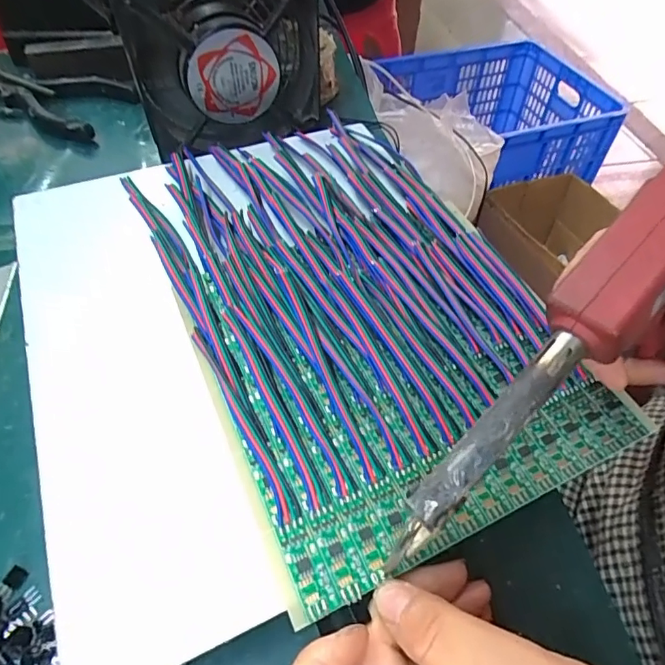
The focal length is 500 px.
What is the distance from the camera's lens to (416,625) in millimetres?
148

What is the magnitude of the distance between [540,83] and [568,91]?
0.089 meters

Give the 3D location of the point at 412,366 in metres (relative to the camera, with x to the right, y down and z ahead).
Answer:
(0.037, 0.015, 0.224)

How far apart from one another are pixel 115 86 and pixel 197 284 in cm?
26.5

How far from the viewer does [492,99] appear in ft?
4.802

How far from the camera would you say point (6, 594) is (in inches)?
7.83

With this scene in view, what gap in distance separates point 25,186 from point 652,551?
1.465 ft

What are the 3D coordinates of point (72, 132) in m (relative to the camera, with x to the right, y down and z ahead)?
(-0.190, -0.147, 0.369)

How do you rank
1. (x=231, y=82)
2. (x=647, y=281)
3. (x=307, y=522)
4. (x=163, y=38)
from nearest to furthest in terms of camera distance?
(x=647, y=281), (x=307, y=522), (x=163, y=38), (x=231, y=82)

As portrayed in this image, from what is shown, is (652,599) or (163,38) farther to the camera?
(163,38)

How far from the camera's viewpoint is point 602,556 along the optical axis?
27.8cm

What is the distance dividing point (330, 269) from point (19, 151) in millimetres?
279

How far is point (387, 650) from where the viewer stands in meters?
0.158

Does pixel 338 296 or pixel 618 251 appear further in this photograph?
pixel 338 296

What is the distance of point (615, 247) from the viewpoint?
6.61 inches

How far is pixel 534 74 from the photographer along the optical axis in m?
1.366

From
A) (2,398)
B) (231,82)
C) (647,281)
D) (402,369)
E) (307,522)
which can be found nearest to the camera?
(647,281)

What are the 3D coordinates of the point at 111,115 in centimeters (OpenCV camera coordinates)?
(-17.3, -17.0, 39.4)

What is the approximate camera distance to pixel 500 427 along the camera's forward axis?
0.532ft

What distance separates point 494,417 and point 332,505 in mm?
69

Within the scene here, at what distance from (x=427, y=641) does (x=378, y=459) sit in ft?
0.220

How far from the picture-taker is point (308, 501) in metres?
0.188

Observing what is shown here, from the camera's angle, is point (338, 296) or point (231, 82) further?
point (231, 82)
